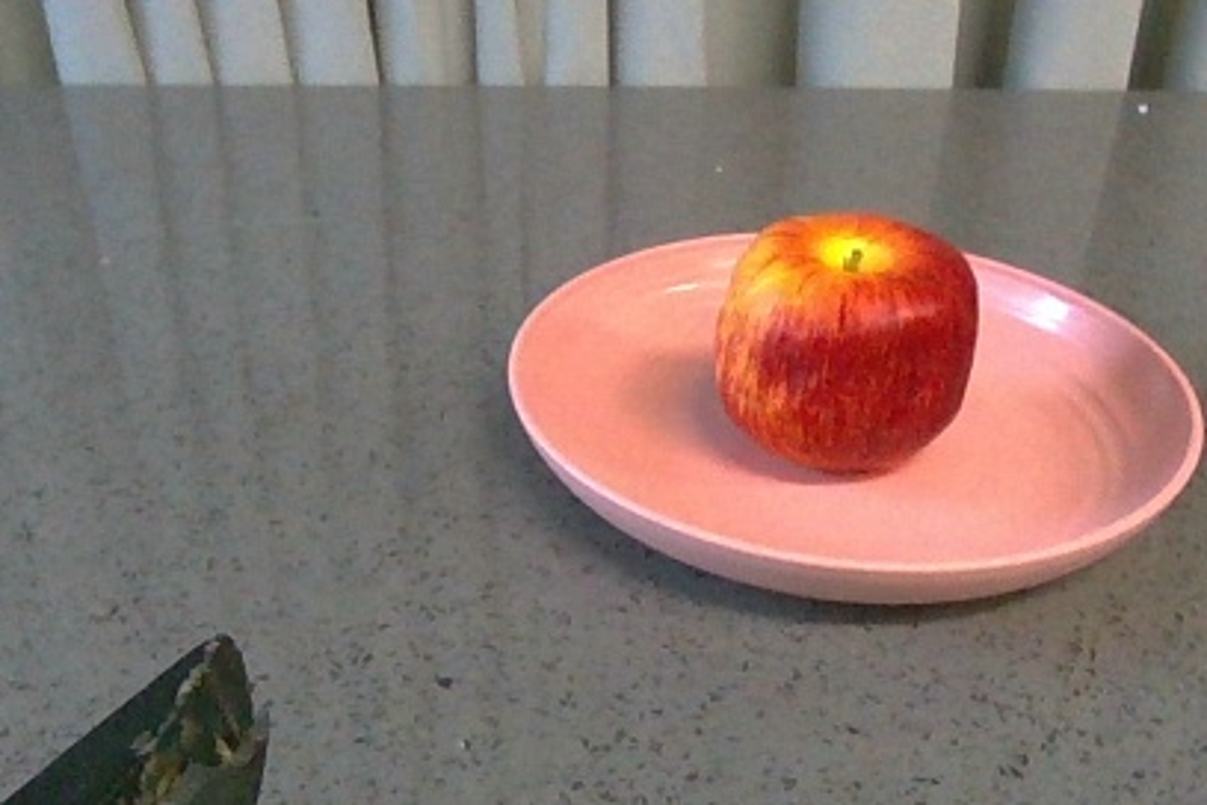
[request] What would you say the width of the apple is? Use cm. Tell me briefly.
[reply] The apple: about 6.7cm.
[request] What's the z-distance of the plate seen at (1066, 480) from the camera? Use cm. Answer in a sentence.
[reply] It's 32.9cm away.
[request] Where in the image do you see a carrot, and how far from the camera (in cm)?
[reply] I don't see the carrot anywhere in the frame.
